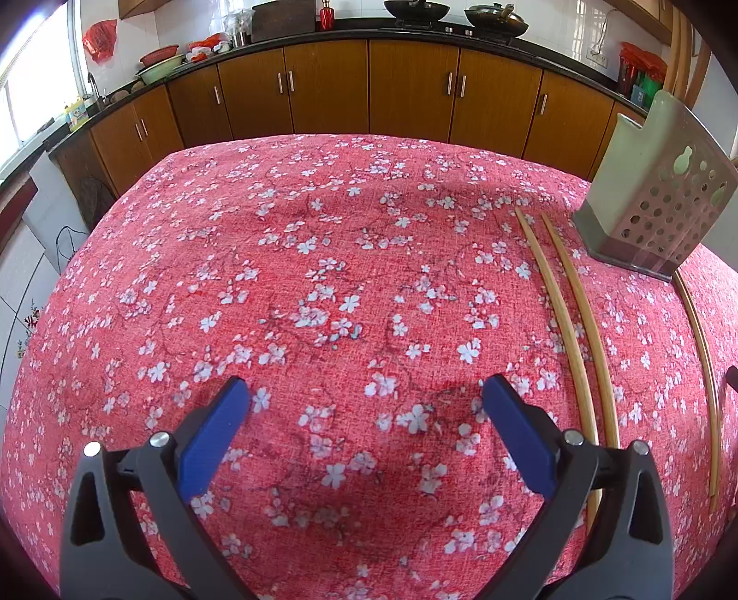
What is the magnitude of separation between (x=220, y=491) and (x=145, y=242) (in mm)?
191

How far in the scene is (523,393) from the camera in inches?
4.31

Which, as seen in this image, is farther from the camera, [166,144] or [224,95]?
[166,144]

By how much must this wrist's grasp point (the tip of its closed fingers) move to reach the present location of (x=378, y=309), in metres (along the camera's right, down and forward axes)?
(0.006, -0.031, 0.005)

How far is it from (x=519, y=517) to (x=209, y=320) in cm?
17.2

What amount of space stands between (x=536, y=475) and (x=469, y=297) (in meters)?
0.10

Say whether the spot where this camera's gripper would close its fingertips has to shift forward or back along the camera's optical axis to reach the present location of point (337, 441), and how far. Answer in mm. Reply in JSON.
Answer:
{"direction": "back", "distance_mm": 30}

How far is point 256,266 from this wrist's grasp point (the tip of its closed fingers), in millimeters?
86

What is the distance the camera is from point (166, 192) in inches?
8.42

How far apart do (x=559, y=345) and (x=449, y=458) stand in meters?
0.08

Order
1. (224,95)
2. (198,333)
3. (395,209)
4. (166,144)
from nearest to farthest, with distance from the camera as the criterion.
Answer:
1. (198,333)
2. (395,209)
3. (224,95)
4. (166,144)

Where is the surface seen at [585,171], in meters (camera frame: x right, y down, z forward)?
(1.135, -0.675, 1.030)

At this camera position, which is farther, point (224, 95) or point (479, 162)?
point (224, 95)

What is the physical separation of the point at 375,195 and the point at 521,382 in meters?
0.15

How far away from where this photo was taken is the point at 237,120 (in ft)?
3.77

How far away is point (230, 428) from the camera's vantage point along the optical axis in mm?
87

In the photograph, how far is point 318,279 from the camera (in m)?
0.15

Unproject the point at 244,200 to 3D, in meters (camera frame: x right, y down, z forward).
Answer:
(-0.092, -0.077, 0.190)

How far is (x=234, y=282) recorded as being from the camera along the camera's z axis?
0.15m

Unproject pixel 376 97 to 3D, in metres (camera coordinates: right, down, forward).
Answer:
(0.040, -0.900, 1.013)

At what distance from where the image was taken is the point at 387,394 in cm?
11.2

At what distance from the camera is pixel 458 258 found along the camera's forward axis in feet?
0.51

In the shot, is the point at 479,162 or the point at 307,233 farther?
the point at 479,162

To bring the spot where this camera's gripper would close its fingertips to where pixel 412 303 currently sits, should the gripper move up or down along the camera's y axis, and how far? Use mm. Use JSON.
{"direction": "up", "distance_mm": 34}

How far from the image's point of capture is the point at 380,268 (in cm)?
15.1

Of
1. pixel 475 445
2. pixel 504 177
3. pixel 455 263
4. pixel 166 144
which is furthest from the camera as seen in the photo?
pixel 166 144

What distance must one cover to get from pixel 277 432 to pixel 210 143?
1.75 metres
